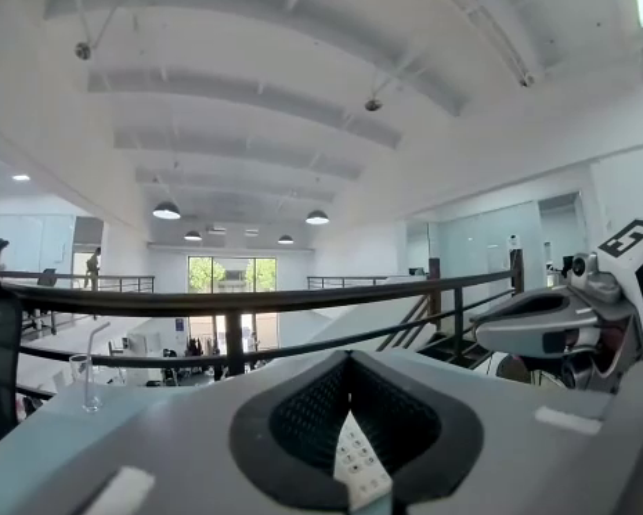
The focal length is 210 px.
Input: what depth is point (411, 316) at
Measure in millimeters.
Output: Close to 2903mm.
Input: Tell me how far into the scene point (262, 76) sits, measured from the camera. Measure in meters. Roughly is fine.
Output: Point (262, 76) sits about 2.36m away.
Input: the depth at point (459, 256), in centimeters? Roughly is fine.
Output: About 443cm.
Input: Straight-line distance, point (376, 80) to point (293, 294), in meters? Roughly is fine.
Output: I get 2.96m.
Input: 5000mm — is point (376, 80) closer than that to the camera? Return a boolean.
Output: True
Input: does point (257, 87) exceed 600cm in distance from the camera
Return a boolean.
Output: False
